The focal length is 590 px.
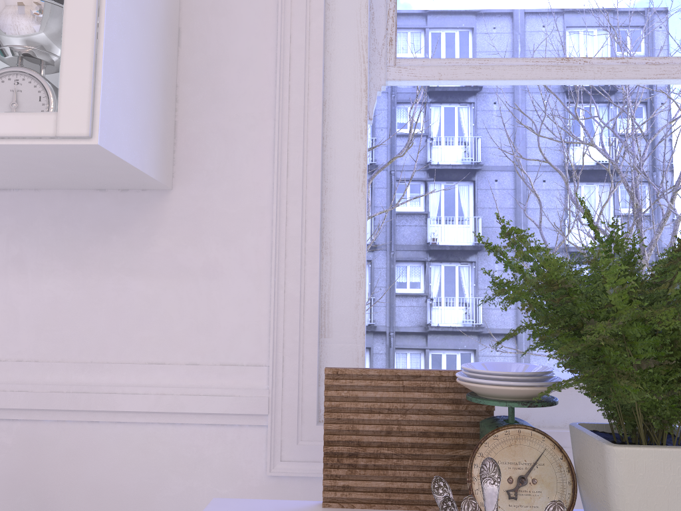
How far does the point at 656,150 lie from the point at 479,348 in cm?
211

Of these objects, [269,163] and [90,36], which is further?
[269,163]

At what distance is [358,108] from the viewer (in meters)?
1.43

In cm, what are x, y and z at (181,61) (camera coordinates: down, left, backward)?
(-47, 39, -143)

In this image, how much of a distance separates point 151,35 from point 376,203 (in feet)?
11.7

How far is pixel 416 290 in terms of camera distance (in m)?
4.67

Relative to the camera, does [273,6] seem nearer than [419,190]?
Yes

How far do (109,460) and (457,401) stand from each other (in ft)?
2.72

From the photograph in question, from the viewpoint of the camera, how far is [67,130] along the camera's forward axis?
1.01 metres

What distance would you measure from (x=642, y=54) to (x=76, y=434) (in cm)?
168

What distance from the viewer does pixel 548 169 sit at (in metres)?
4.71

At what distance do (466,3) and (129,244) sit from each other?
1.06 m

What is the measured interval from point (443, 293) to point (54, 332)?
3.60 meters

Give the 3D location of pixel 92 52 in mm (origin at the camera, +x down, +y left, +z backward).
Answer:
(-351, 429, -1021)

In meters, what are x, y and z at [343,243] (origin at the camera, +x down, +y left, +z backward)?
(-0.03, -0.01, -1.40)

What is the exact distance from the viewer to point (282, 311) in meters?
1.35

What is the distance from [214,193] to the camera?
1.39 meters

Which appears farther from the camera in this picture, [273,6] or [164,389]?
[273,6]

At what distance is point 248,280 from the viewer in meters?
1.37

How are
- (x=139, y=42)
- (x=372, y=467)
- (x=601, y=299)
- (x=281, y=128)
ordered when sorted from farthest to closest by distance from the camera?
(x=281, y=128) → (x=139, y=42) → (x=372, y=467) → (x=601, y=299)

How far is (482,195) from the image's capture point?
4.72m

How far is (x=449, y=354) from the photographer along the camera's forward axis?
461 cm

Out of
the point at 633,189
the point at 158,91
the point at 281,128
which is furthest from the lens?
the point at 633,189
